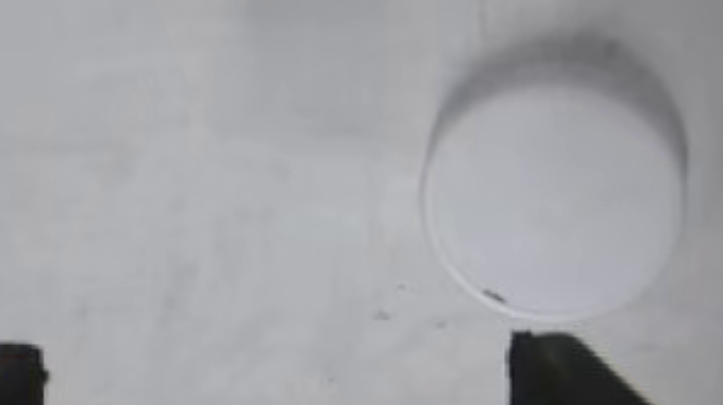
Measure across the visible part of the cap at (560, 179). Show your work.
Real span ≈ 3.9 cm
Endpoints: (420, 179), (685, 179)
Span in the image = 685 - 420 = 265 px
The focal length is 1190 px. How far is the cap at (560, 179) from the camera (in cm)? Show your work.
Depth = focal length * real span / span in the image = 1190 * 3.9 / 265 = 17.5 cm
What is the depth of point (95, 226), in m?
0.21
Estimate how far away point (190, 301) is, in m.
0.21
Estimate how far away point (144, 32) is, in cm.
19.4
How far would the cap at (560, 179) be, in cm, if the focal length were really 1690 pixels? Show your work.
Depth = focal length * real span / span in the image = 1690 * 3.9 / 265 = 24.9 cm
